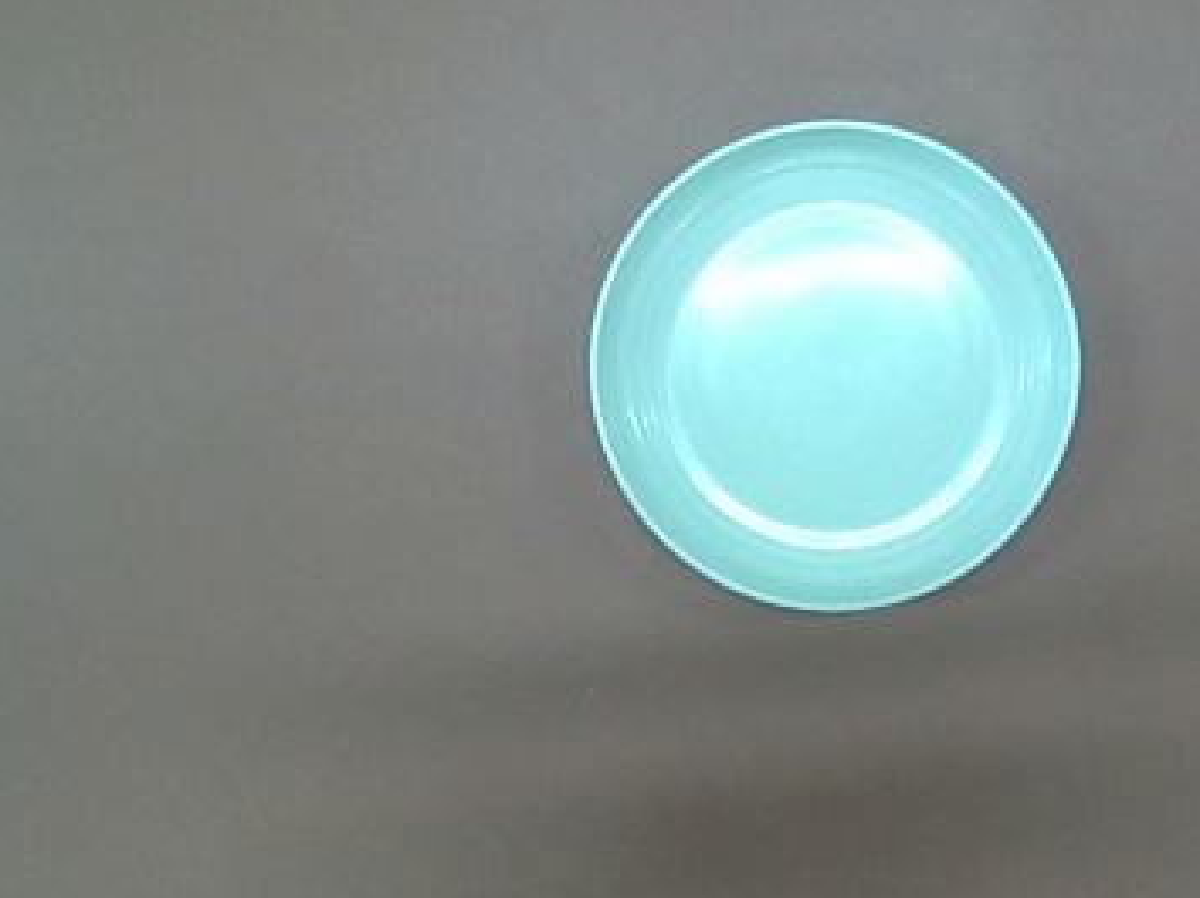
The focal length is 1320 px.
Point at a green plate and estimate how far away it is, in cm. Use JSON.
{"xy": [832, 360], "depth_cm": 55.1}
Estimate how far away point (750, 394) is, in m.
0.552
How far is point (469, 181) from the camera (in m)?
0.551
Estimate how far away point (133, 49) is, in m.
0.549
